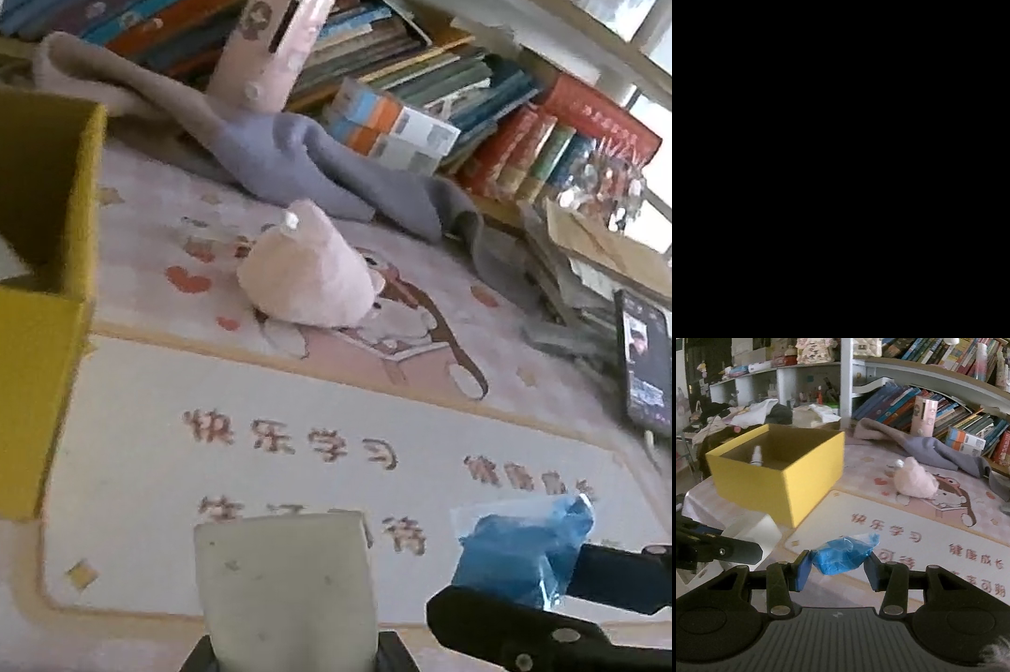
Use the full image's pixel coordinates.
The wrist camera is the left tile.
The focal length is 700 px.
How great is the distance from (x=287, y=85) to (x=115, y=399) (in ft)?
1.581

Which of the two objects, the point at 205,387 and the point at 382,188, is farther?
the point at 382,188

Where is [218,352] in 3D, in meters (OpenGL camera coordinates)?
(-0.075, -0.009, -0.443)

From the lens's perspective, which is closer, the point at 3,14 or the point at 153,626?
the point at 153,626

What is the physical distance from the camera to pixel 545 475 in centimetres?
51.1

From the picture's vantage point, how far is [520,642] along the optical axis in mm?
162

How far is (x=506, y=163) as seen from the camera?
98.0 centimetres

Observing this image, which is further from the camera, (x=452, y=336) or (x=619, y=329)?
(x=619, y=329)

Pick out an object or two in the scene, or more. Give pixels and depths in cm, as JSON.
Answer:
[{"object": "grey cloth", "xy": [303, 159], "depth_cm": 67.8}, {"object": "phone", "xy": [645, 360], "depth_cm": 69.6}, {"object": "white pouch", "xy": [286, 632], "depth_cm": 11.5}, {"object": "pink tube-shaped box", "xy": [269, 46], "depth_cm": 68.0}]

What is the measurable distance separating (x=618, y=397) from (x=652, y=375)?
45 millimetres

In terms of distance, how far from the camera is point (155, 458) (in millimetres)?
345

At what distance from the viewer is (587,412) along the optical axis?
0.646 metres

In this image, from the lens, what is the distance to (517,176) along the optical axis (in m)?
0.995

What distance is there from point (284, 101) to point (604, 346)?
45.8 centimetres

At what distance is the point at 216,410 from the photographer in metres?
0.396

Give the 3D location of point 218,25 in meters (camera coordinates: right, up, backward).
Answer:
(-0.125, 0.358, -0.733)

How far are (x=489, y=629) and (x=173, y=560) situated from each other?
6.81 inches

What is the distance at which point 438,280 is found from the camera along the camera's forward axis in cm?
71.9
